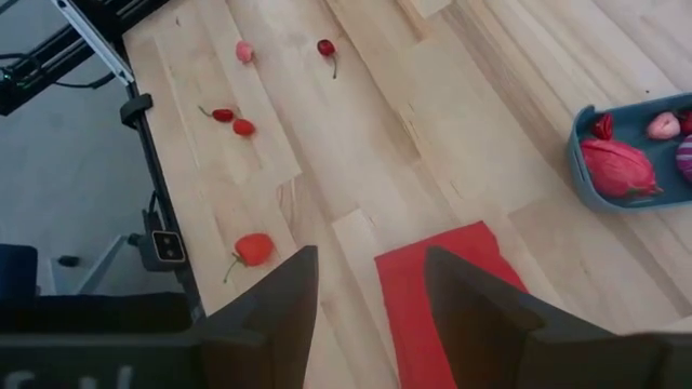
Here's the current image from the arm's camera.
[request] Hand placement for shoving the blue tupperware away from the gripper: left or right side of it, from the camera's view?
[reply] left
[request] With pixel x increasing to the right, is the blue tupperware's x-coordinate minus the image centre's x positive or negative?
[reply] positive
